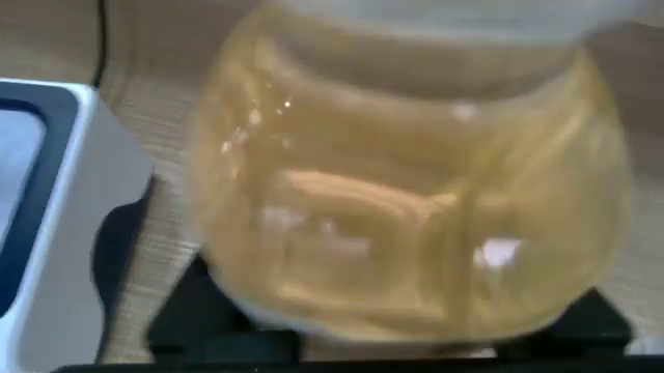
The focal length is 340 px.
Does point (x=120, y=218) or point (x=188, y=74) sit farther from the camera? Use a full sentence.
Between point (x=120, y=218) and point (x=188, y=74), the more distant from the lens is point (x=188, y=74).
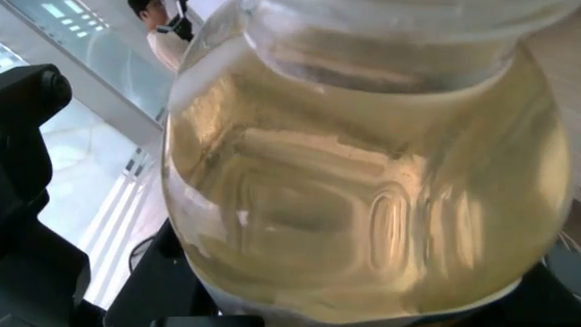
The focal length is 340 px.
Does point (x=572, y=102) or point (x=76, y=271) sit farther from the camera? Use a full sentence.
Between point (x=572, y=102) and point (x=76, y=271), the more distant from the lens is point (x=572, y=102).
